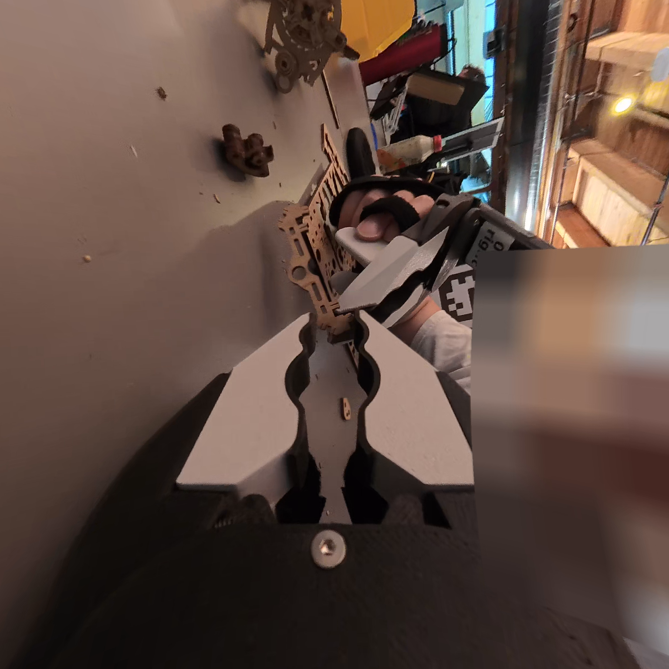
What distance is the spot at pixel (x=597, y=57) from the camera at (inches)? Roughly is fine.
155
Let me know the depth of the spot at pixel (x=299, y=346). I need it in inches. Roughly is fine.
4
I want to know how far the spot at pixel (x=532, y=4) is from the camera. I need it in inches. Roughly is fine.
168
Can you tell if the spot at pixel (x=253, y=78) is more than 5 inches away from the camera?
Yes
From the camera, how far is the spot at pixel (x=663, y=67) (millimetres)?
2881
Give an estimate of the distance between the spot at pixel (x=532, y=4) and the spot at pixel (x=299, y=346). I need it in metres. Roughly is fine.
6.81
